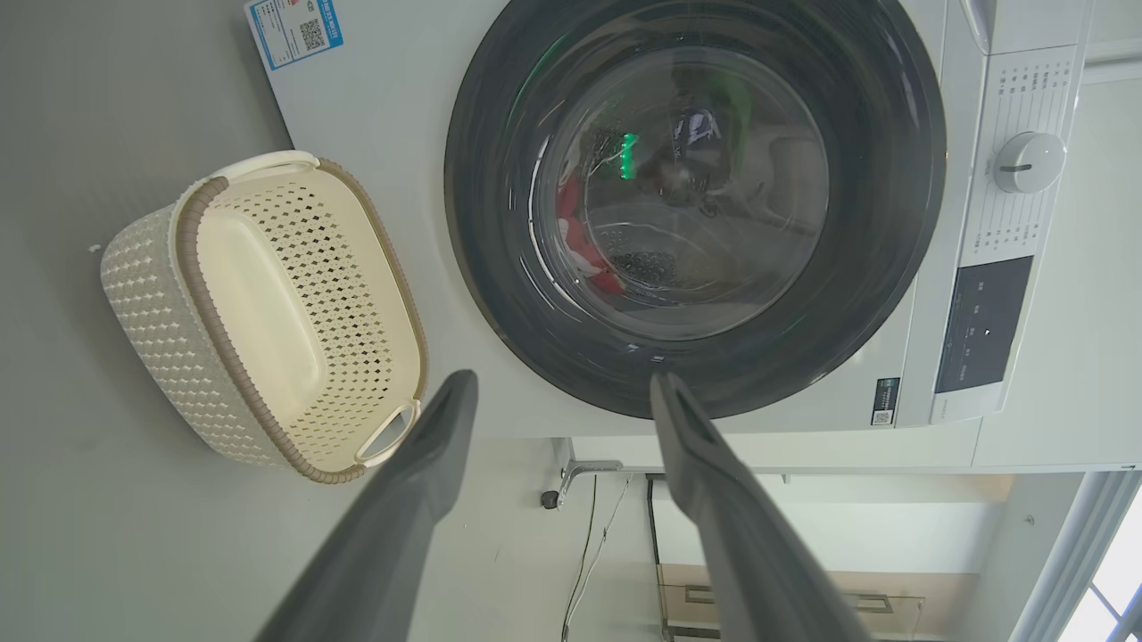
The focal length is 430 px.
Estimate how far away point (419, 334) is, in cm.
49.2
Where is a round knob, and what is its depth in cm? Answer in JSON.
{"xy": [1030, 162], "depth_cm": 36.3}
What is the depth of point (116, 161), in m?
0.341
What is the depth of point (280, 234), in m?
0.448
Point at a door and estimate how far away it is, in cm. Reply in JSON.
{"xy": [856, 293], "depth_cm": 39.9}
